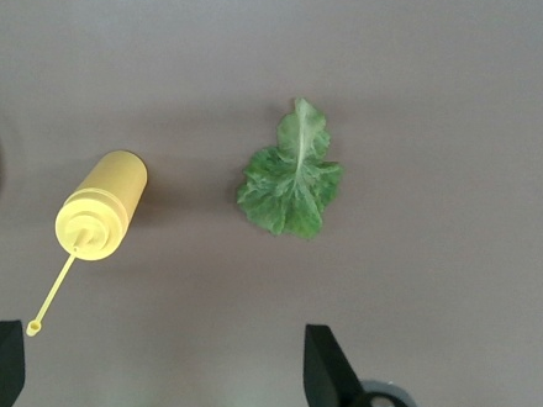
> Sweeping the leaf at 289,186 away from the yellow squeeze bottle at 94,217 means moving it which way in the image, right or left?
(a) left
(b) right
(b) right
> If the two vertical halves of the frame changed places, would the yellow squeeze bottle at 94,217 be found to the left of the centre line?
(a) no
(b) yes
(a) no
